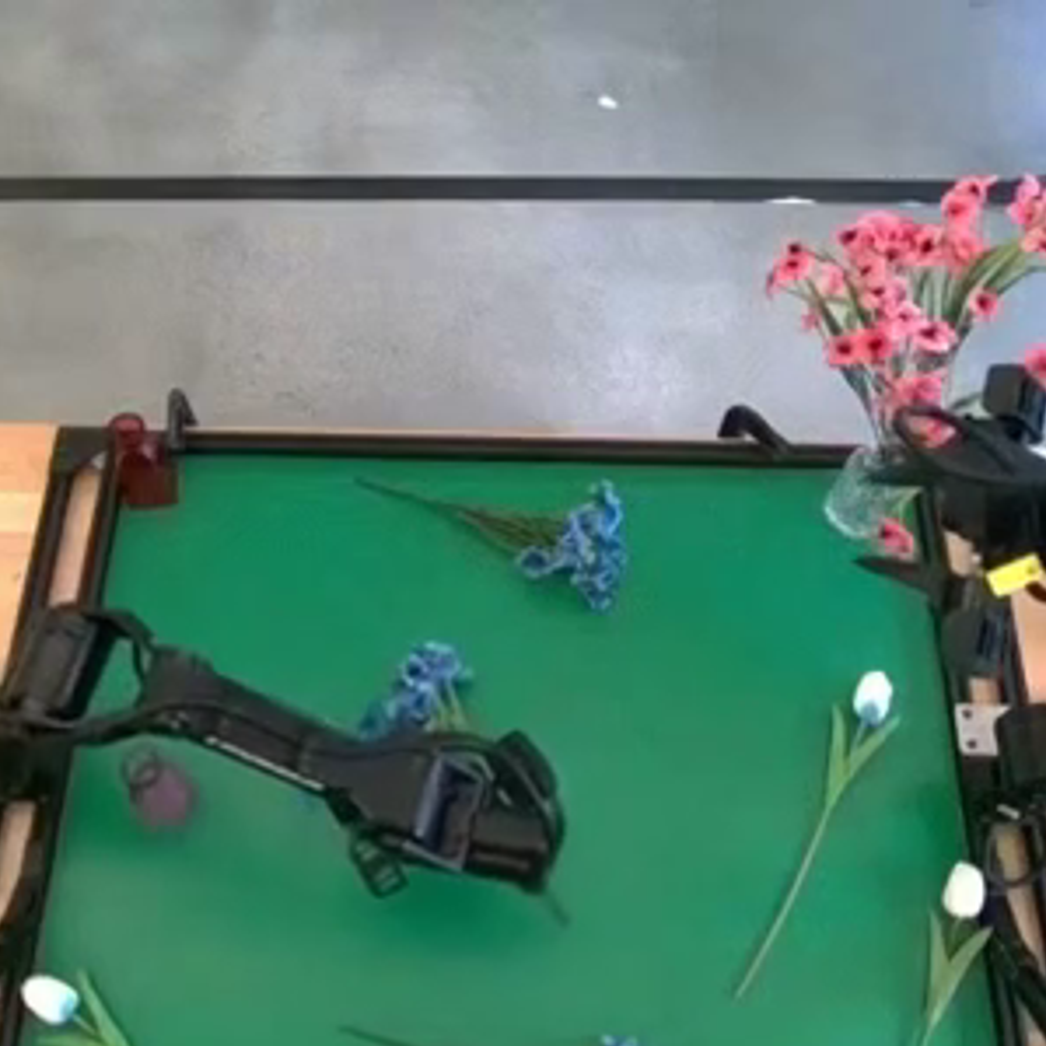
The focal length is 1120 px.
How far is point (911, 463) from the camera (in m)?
0.690
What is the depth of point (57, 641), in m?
0.709
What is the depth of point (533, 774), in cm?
93.3
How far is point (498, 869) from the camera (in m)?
0.825
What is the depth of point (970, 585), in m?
0.649
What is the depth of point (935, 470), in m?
0.680
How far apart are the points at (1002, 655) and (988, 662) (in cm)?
1.9
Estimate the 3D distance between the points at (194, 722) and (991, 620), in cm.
47.7
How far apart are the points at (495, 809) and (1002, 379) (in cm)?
44.8
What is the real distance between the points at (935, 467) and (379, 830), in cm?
43.4
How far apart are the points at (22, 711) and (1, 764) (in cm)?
23.4
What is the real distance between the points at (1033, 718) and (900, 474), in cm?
33.8
